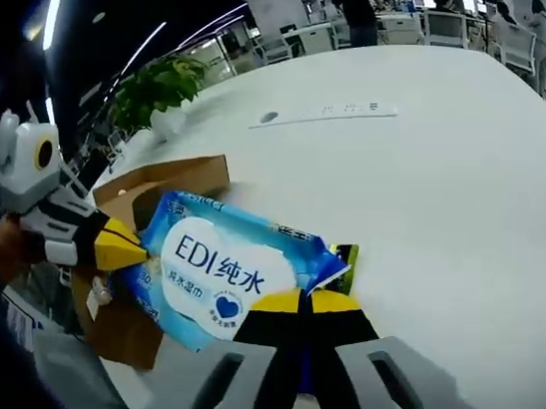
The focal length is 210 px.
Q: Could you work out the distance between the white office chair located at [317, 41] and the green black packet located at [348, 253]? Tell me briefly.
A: About 303.3 centimetres, straight-line.
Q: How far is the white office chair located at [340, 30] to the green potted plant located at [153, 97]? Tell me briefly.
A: Roughly 272.9 centimetres in a straight line.
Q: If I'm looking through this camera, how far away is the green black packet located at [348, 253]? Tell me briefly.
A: I'd estimate 16.9 centimetres.
